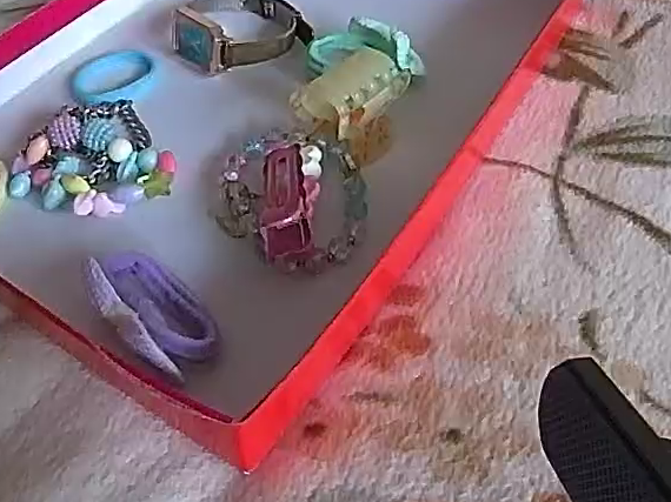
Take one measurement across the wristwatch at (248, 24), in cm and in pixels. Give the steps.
Physical span ≈ 6.4 cm
Edges: (172, 44), (298, 12)
Apparent span = √((298 - 172)² + (44 - 12)²) = 130 px
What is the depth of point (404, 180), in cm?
25.8
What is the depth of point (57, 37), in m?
0.355
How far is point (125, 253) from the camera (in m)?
0.232
